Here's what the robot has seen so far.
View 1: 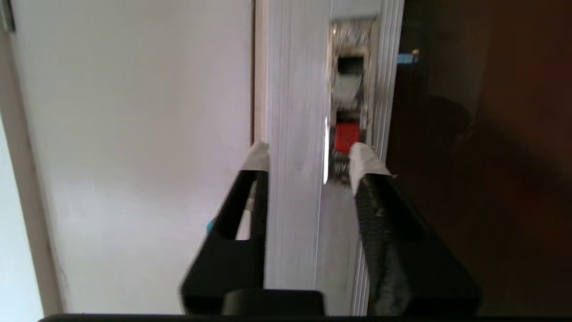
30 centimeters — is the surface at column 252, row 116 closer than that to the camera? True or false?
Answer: False.
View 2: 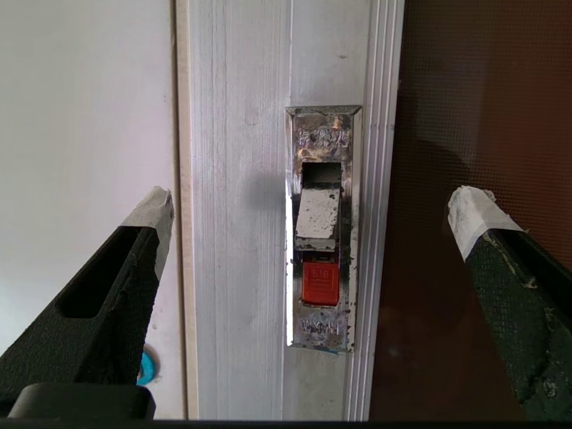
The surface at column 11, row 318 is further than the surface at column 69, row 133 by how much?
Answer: 6.0 centimeters.
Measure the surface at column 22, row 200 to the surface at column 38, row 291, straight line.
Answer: 10.5 centimeters.
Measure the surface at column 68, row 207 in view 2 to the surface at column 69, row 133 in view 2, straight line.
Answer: 7.8 centimeters.
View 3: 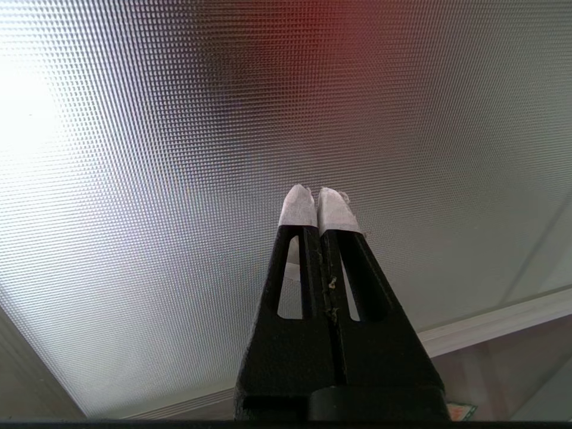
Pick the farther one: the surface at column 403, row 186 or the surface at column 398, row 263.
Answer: The surface at column 398, row 263.
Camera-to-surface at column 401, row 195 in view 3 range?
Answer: 31.7 centimeters.
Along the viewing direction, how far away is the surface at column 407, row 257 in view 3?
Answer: 35.6 centimeters.
